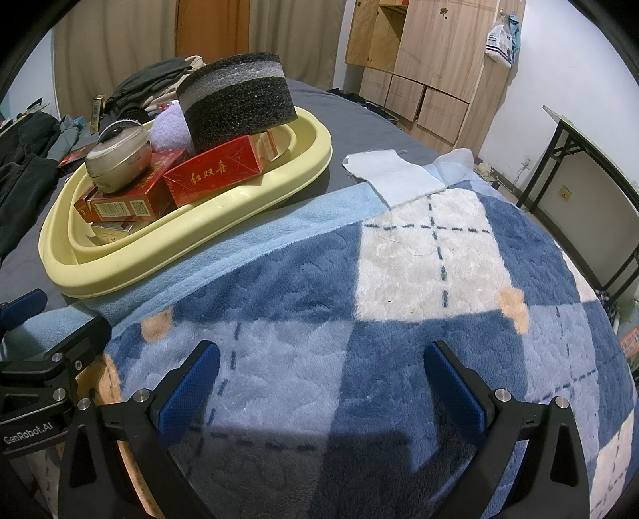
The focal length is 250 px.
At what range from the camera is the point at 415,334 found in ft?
0.379

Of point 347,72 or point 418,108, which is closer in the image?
point 418,108

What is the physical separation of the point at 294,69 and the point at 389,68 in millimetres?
739

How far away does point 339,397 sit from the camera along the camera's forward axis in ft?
0.317

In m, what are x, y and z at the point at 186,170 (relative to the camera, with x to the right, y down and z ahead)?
(-0.076, -0.057, 0.114)

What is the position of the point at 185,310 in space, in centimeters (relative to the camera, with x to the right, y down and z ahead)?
(-7.2, 2.0, 11.4)

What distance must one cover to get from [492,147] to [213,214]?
201.1cm

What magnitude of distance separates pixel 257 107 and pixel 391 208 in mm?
114

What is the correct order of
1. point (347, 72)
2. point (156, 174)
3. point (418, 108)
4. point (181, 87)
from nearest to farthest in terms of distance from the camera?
point (181, 87) → point (156, 174) → point (418, 108) → point (347, 72)

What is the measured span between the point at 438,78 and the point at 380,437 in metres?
1.828

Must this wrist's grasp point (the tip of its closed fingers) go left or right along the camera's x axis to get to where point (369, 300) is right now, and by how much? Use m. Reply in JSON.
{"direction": "right", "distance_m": 0.022}

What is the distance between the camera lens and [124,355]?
96 mm

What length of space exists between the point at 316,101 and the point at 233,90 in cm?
28.8

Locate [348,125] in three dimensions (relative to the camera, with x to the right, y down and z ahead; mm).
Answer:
(30, -183, 269)

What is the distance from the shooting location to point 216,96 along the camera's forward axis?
0.316ft

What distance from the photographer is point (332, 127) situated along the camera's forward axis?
259 millimetres

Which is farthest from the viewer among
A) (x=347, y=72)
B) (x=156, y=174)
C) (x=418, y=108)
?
(x=347, y=72)

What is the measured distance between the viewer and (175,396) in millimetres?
65

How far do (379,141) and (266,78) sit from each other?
175mm

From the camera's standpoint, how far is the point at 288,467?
0.076m

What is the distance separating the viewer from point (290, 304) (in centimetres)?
12.2

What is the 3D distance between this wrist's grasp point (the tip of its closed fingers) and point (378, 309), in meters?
0.032

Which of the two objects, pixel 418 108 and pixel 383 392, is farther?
pixel 418 108

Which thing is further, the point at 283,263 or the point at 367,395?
the point at 283,263

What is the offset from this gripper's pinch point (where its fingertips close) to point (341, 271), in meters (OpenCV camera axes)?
(0.008, -0.037, 0.007)

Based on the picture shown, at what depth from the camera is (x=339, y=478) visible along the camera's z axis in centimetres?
7.4

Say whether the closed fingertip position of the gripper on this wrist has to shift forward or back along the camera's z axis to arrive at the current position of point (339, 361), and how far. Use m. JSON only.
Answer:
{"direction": "back", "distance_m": 0.022}
